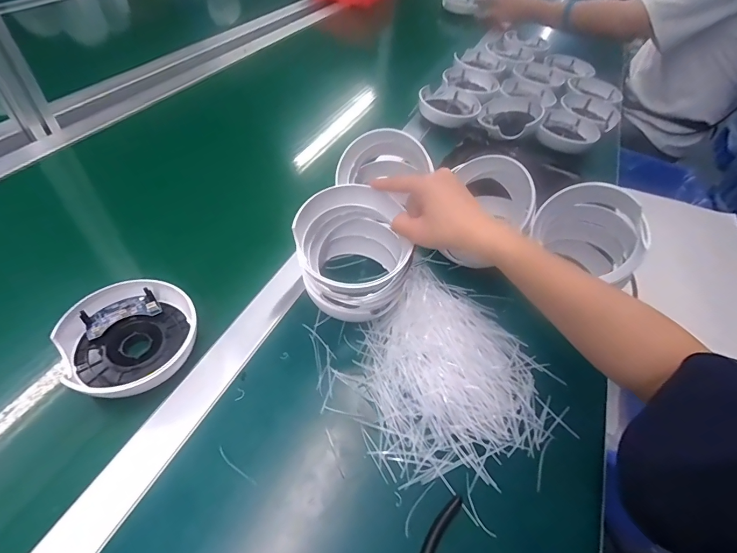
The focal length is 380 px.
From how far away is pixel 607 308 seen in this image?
12.56 inches

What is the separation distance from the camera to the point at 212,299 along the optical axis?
1186 millimetres

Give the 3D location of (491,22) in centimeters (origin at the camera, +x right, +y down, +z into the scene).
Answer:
(37.4, -77.2, 116.1)

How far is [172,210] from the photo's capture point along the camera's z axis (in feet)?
3.59

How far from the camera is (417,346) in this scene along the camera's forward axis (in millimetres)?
405

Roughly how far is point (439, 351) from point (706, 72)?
1.21 m

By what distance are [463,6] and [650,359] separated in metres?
1.20

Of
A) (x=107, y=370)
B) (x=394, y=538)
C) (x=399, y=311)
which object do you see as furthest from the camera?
(x=399, y=311)

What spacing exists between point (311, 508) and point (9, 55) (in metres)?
0.67

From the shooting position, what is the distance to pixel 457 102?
75.0 centimetres

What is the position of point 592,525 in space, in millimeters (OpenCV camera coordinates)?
(190, 212, 324)

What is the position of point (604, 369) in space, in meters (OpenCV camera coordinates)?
(0.206, 0.081, 0.333)

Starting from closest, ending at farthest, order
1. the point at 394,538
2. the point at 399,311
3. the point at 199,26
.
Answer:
the point at 394,538
the point at 399,311
the point at 199,26

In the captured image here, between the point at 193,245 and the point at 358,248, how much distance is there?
839 mm

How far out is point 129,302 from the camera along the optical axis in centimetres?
38.8

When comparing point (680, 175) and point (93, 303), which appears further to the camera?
point (680, 175)

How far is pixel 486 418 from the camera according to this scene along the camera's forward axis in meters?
0.37

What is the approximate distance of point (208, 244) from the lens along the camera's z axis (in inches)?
45.98

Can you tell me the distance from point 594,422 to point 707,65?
115.0 centimetres

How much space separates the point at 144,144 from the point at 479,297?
978 millimetres

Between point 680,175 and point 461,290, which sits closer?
point 461,290

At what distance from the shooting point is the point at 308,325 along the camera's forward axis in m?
0.42

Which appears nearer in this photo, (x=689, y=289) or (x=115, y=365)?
(x=115, y=365)
